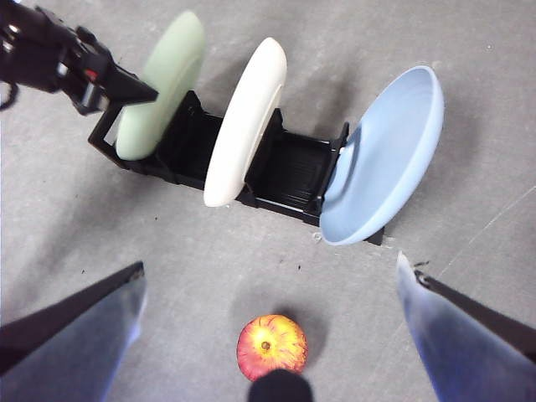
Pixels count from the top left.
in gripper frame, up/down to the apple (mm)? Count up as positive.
-199
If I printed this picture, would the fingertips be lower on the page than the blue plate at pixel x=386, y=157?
yes
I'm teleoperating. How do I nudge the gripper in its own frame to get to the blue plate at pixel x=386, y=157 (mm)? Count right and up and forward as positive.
(+112, -24, +251)
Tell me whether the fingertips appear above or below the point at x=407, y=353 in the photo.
above
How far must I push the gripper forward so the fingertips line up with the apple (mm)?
186
